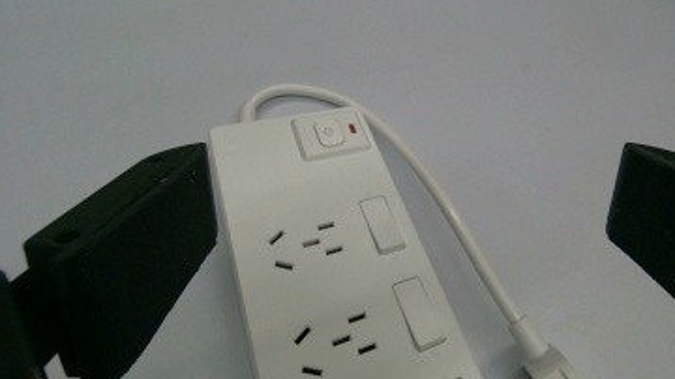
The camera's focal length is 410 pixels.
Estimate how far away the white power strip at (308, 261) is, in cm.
18.6
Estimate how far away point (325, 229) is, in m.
0.190
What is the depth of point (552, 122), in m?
0.303
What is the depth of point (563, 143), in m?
0.293
